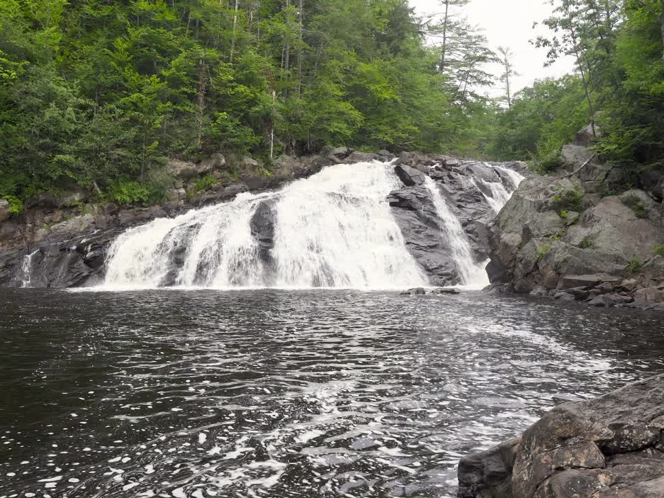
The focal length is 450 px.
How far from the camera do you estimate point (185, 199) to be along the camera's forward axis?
3317 cm

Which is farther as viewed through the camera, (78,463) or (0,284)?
(0,284)

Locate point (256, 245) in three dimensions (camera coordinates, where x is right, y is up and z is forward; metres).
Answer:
(-4.44, 0.23, 26.79)

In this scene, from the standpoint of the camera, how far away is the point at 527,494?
12.7 ft

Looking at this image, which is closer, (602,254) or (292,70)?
(602,254)

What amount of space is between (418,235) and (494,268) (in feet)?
17.4

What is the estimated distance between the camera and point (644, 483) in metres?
3.29

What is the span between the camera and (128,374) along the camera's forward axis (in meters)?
8.89

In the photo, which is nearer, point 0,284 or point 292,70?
point 0,284

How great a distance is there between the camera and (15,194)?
28.8 m

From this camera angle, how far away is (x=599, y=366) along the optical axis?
9.76m

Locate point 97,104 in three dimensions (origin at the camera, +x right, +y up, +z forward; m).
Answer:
(-17.23, 10.63, 33.15)

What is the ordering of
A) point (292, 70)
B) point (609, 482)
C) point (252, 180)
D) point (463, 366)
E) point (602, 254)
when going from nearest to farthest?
point (609, 482) < point (463, 366) < point (602, 254) < point (252, 180) < point (292, 70)

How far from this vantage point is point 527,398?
25.5ft

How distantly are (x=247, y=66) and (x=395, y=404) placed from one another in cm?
3750

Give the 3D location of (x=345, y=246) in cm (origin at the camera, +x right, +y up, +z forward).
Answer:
(81, 15, 2744)

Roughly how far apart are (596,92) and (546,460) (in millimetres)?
38262

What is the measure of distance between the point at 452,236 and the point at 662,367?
64.0 ft

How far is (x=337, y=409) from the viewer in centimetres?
717

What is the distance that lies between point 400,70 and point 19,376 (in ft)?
164

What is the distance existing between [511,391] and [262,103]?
113ft

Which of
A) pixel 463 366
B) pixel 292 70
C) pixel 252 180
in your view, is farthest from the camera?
pixel 292 70

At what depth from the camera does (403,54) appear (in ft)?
184
